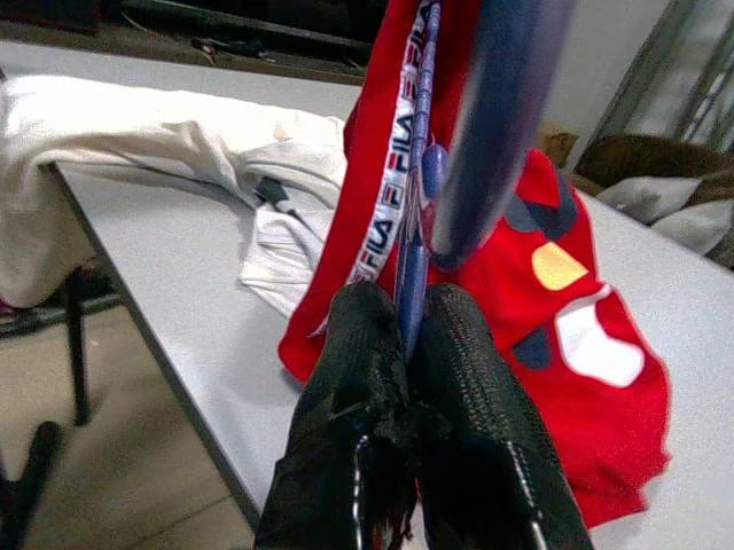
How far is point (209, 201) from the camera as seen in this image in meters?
0.41

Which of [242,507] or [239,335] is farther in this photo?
[239,335]

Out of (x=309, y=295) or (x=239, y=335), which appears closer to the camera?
(x=309, y=295)

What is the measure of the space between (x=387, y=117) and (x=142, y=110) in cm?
46.0

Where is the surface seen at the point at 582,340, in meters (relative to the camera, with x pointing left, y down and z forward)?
(-0.114, 0.036, 0.247)

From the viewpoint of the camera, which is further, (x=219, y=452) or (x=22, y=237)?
(x=22, y=237)

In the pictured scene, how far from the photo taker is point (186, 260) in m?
0.33

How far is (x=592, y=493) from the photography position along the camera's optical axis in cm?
20.1

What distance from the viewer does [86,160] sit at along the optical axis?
0.40 metres

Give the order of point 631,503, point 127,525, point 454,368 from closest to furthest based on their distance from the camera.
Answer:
point 454,368 < point 631,503 < point 127,525

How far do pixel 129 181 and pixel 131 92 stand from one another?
197 millimetres

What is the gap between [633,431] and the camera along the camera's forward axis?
0.726 ft

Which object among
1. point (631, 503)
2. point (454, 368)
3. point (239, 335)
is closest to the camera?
point (454, 368)

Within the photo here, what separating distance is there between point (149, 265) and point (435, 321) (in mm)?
290

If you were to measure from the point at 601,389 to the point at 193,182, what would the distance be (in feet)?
1.20

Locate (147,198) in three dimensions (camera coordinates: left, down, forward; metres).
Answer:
(0.183, -0.061, 0.385)

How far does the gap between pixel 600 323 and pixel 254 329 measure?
0.20 metres

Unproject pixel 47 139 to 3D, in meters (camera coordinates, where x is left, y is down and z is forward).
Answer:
(0.268, -0.112, 0.388)

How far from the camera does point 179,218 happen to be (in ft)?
1.23

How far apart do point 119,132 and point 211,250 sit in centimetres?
14.7

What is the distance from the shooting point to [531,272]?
0.24m

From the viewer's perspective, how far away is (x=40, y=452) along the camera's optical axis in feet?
2.77

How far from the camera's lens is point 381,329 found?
0.07 metres
